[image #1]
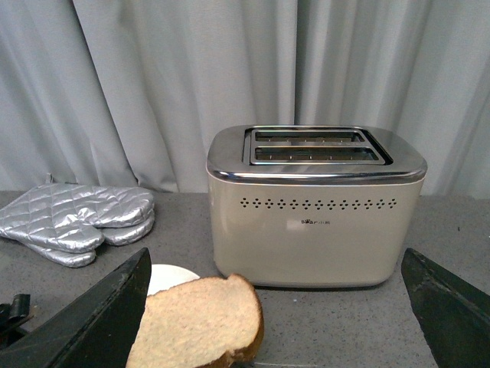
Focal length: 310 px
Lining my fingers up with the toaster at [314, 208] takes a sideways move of 6.6 cm right.
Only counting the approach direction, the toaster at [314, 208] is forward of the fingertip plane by 20.1 cm.
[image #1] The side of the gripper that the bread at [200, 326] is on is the left.
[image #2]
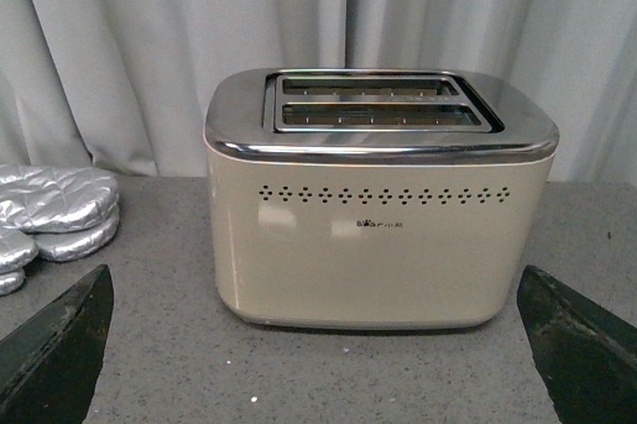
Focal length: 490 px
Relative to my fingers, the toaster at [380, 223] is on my right.
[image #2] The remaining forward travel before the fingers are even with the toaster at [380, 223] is 20.3 cm.
